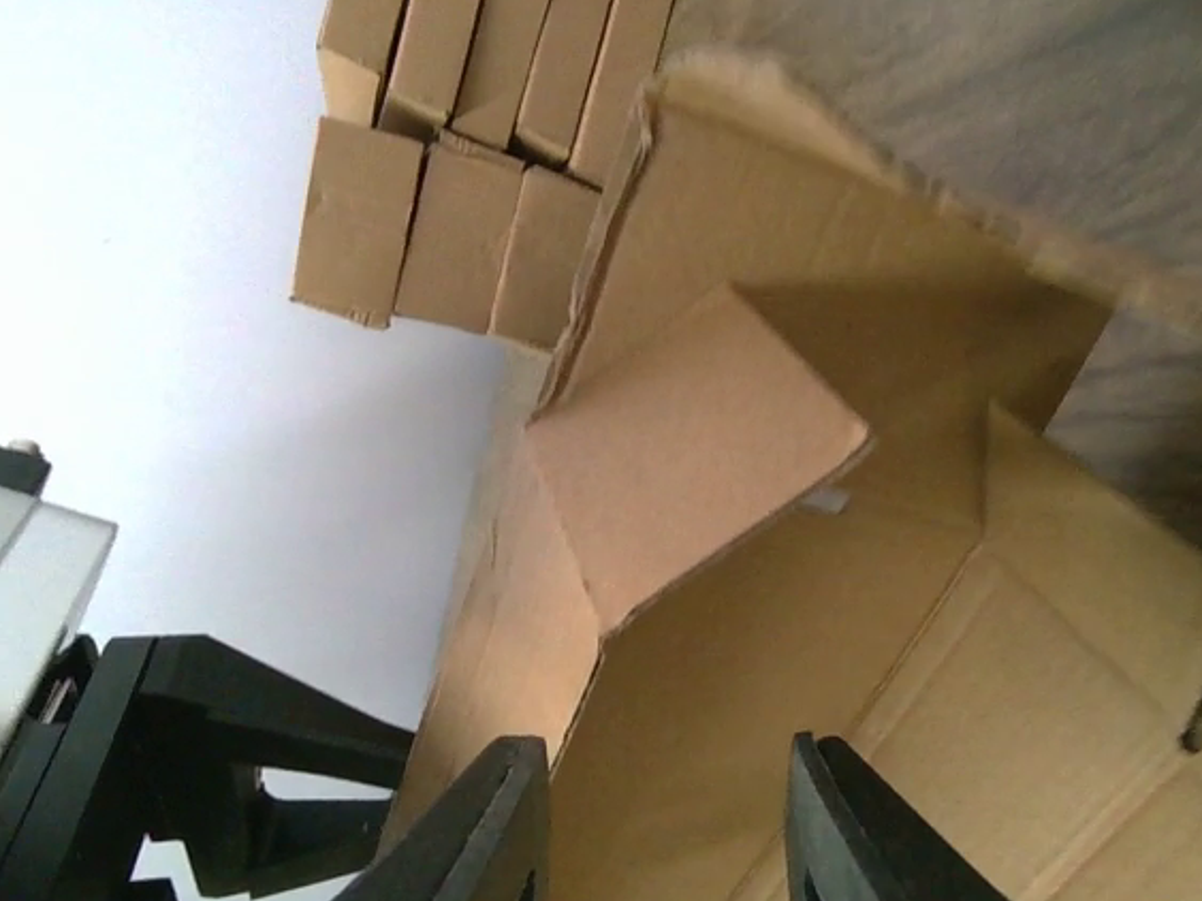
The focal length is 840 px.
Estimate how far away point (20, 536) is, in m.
0.11
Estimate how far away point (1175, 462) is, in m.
0.14
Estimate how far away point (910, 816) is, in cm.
7.2
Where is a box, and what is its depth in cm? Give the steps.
Pixel: (366, 169)
Opposite edges: (339, 312), (372, 131)
Span in pixels = sqrt((372 - 339)^2 + (312 - 131)^2) = 184 px
True span ≈ 9.2 cm
Depth = focal length * true span / span in pixels = 840 * 9.2 / 184 = 42.0 cm
